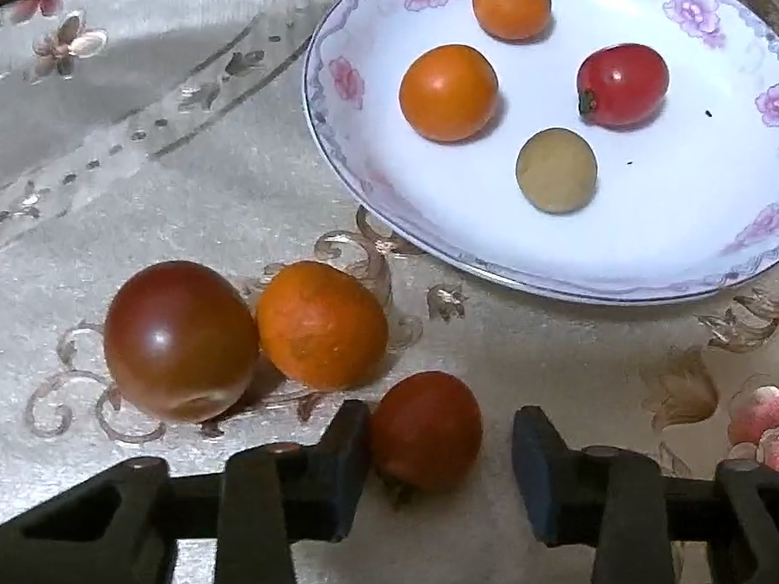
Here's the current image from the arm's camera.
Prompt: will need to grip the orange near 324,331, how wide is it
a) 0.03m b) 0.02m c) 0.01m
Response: a

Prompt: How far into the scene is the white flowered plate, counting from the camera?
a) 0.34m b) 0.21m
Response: b

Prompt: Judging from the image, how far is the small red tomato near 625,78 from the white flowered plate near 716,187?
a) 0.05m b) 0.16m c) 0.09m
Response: a

